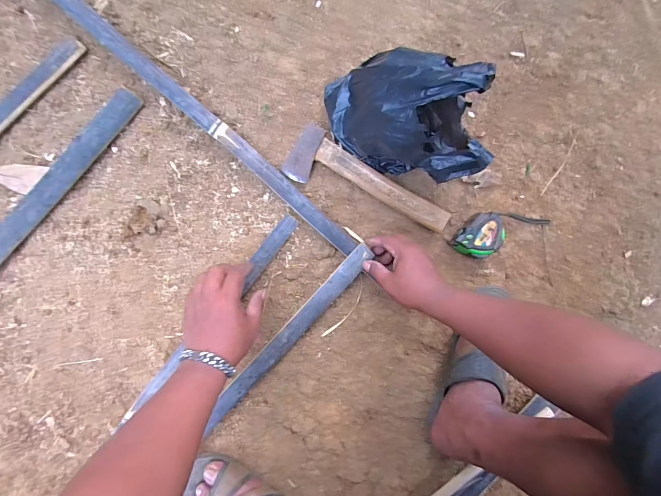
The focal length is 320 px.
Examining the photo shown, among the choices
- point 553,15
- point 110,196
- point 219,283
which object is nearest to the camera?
point 219,283

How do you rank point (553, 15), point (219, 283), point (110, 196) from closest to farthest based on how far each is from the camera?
point (219, 283), point (110, 196), point (553, 15)

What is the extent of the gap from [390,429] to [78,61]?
73.5 cm

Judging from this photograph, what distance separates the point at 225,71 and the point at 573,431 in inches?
25.90

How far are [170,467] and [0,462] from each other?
0.402m

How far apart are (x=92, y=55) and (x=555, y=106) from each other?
0.748 meters

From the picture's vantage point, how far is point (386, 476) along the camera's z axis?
1.724 ft

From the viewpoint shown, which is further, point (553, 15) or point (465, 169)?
point (553, 15)

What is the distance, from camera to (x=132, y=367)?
1.607 ft

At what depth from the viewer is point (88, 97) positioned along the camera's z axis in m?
0.483

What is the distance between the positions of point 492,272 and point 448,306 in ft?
0.656

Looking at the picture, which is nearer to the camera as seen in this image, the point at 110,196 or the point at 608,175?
the point at 110,196

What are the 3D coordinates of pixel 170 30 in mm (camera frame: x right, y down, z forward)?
(-236, -323, 493)

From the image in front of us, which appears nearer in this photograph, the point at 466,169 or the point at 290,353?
the point at 466,169

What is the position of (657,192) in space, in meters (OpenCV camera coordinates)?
(0.626, -0.105, 0.586)

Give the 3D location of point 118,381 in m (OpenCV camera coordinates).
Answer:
(-0.320, 0.203, 0.489)

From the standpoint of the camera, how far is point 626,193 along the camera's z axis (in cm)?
57.9

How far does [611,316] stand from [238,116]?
75.7cm

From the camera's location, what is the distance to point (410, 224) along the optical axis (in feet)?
1.754

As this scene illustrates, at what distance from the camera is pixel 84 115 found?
483 millimetres

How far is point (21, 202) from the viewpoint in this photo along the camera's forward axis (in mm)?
461

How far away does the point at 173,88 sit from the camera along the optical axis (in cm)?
47.2

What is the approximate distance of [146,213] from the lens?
0.484m
